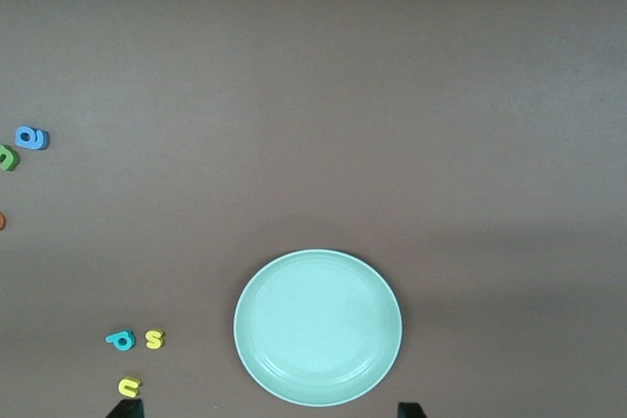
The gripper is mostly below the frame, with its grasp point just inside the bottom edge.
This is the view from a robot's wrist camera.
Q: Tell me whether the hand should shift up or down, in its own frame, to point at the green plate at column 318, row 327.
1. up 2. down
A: 2
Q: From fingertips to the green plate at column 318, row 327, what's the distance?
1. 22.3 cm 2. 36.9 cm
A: 2
